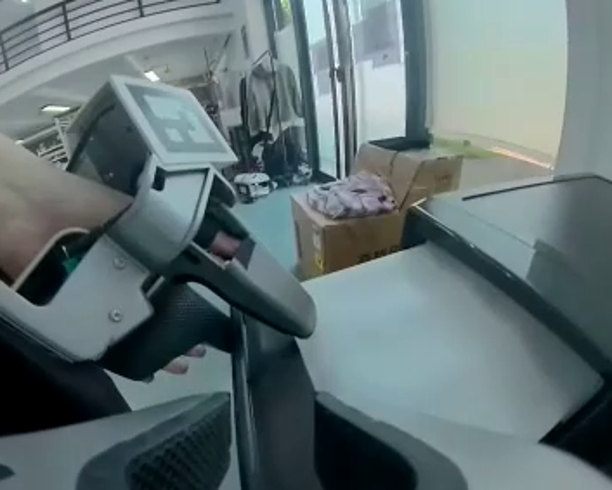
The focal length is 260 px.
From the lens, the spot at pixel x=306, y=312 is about 166 millimetres away.
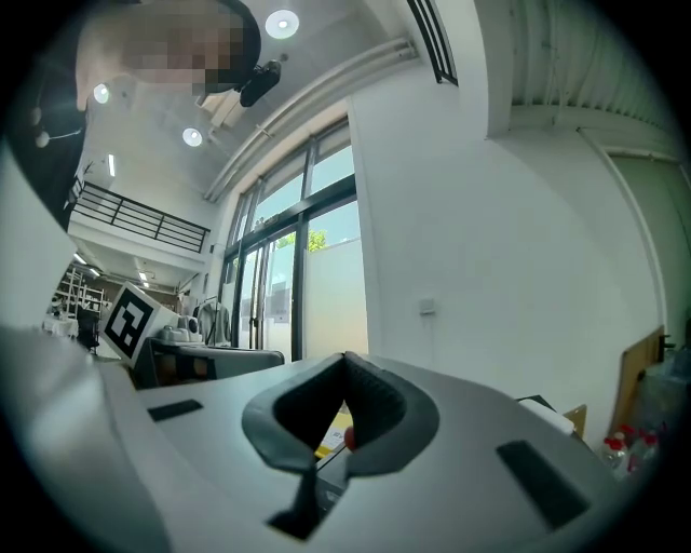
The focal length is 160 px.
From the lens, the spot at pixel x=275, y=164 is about 3145 millimetres away.
